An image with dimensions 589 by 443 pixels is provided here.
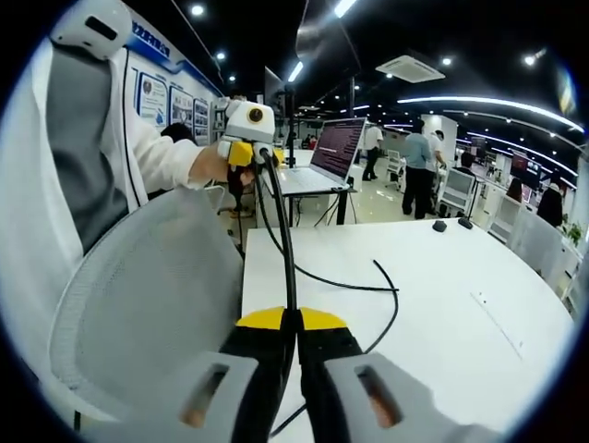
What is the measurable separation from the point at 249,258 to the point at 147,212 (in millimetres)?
309

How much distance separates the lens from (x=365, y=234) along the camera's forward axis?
64.3 cm

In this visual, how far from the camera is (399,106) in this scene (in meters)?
4.467

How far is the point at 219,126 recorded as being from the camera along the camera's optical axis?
153.47 inches

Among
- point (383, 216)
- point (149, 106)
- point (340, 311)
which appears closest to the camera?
point (340, 311)

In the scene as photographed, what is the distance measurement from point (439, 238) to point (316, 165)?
2.039ft

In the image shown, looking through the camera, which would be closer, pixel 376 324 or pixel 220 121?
pixel 376 324

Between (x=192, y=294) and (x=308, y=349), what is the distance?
0.905 ft

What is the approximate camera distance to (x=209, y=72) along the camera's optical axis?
260.7cm

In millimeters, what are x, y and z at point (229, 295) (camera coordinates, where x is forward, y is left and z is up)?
(370, 136, -154)

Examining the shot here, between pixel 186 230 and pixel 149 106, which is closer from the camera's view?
pixel 186 230

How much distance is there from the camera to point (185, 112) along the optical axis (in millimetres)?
2246

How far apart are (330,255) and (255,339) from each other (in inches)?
18.61

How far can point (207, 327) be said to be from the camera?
0.263 metres

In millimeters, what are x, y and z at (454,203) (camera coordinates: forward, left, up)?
(1918, -2118, 245)

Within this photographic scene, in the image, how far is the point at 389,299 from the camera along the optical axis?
14.56 inches

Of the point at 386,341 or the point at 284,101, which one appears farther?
the point at 284,101

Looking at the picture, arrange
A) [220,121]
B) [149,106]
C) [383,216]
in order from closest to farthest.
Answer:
[149,106] < [383,216] < [220,121]

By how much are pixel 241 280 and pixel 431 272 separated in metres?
0.519

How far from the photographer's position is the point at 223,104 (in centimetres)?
373.1

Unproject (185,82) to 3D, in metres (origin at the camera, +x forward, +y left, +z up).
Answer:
(1.996, 1.627, 2.061)

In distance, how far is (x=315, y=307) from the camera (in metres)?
0.361

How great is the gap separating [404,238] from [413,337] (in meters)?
0.424
